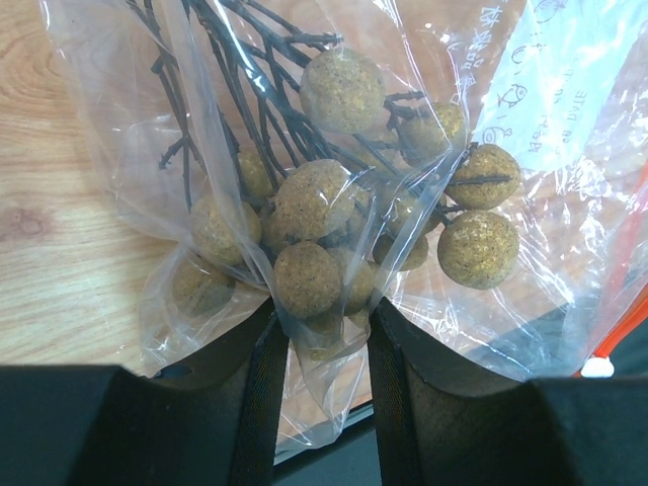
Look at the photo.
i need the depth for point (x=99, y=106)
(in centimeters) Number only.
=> 14
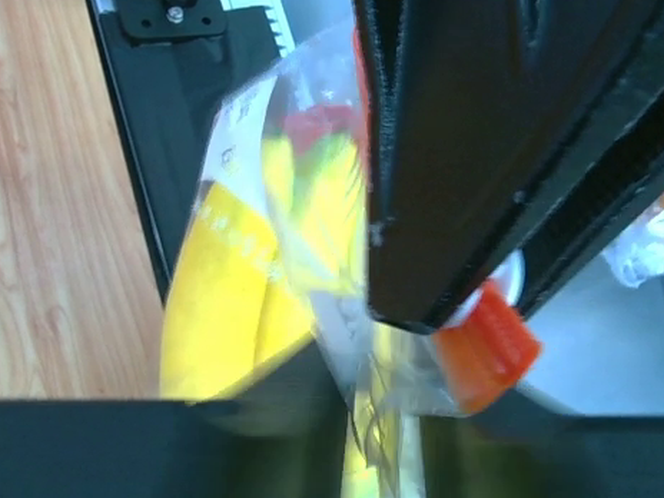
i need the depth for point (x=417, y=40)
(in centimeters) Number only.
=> 6
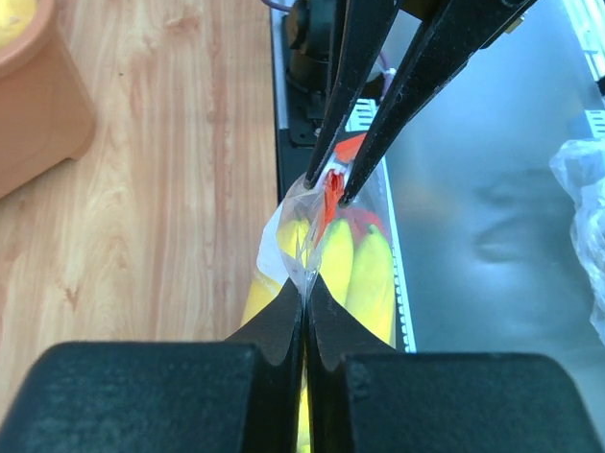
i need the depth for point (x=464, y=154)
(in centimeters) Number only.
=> 49
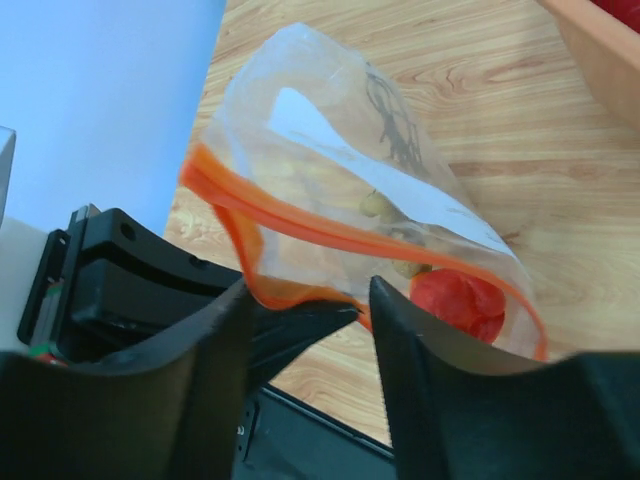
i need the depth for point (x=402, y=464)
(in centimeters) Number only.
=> 11
